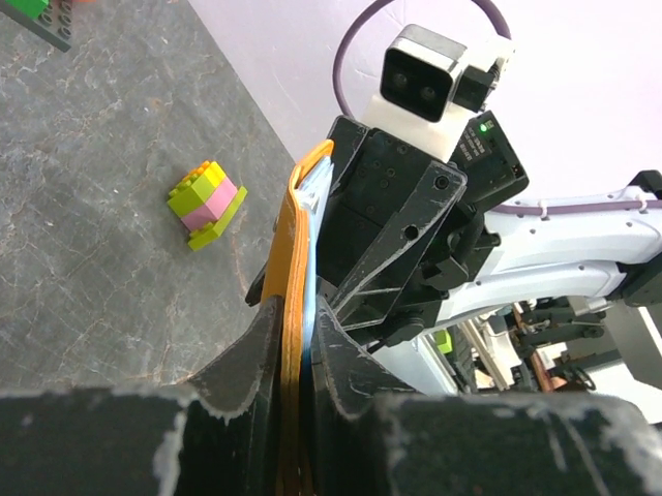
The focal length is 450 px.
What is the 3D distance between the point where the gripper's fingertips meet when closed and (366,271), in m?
0.092

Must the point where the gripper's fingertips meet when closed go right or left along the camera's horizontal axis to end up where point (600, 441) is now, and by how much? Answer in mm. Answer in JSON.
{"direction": "right", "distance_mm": 31}

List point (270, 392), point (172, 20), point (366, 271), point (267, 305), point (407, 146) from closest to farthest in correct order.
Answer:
point (270, 392), point (267, 305), point (366, 271), point (407, 146), point (172, 20)

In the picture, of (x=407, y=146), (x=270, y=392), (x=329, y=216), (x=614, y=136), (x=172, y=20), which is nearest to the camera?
(x=270, y=392)

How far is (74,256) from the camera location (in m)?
0.284

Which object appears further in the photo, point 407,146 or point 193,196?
point 193,196

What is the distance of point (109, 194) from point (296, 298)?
28.3 centimetres

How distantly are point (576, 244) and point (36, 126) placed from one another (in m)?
0.460

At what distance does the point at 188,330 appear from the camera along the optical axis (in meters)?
0.350

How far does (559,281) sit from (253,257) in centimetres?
32.0

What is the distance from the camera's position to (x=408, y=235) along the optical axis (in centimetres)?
25.1

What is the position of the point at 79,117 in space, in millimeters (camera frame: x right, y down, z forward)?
(-201, -104, 341)

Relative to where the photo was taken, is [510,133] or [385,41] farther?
[510,133]

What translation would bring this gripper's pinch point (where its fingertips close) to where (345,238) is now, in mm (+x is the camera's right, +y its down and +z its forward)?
(21, -25, 137)

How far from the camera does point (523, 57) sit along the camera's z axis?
653 mm

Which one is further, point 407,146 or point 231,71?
point 231,71

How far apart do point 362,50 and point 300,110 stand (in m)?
0.131

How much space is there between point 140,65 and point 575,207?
45.0 cm

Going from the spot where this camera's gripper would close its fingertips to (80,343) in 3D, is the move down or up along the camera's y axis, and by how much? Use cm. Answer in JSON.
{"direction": "down", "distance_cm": 3.9}

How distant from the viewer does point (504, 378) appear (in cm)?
142.5

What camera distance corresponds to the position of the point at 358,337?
506mm

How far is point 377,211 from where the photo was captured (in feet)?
0.910

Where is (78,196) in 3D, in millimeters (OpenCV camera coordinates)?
(-181, -37, 307)

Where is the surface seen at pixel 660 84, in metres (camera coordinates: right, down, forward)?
(0.460, -0.230, 0.654)

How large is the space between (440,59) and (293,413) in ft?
0.695

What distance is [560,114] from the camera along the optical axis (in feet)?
2.251

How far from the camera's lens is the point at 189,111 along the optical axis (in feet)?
1.628
